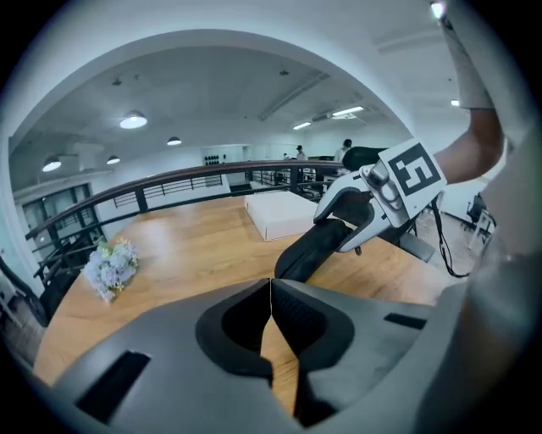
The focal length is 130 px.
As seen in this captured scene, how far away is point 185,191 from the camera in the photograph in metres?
4.60

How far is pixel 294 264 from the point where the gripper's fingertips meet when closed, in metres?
0.08

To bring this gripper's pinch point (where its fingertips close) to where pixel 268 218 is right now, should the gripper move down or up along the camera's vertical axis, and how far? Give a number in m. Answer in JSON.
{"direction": "up", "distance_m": 0.049}

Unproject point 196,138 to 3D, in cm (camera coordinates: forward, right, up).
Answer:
(412.7, -280.0, 301.9)

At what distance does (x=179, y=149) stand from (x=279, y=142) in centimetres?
419.2

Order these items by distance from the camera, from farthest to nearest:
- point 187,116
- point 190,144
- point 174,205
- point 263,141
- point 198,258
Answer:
point 263,141, point 190,144, point 187,116, point 174,205, point 198,258

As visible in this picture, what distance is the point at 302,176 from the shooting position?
3048 millimetres

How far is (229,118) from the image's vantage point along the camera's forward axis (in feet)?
13.74

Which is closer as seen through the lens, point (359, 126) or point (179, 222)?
point (179, 222)

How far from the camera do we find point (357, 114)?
3145 mm

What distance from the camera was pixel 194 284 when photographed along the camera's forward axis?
220mm

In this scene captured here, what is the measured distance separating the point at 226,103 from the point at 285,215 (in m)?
4.99

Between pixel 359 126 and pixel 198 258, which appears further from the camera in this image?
pixel 359 126

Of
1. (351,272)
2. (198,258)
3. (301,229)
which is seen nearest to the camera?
(351,272)

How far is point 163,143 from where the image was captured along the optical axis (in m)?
3.57

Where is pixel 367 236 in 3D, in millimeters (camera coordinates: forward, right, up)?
(163, 146, -29)

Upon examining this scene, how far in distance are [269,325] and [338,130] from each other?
18.753 ft

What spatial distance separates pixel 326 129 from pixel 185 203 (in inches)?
223.23

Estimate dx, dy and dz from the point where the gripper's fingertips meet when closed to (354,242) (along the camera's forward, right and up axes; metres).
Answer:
(0.064, 0.122, 0.013)

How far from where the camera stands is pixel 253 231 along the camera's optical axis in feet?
1.34

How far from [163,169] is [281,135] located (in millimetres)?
5185

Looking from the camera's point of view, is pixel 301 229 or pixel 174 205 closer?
pixel 301 229

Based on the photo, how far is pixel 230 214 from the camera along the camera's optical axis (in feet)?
1.80

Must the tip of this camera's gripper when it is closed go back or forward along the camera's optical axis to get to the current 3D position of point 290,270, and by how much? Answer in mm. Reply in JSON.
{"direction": "forward", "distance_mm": 71}

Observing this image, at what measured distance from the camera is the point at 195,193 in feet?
15.17

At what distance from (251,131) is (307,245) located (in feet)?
19.57

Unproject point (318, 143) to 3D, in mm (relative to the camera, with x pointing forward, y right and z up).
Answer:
(4750, 2060, 3050)
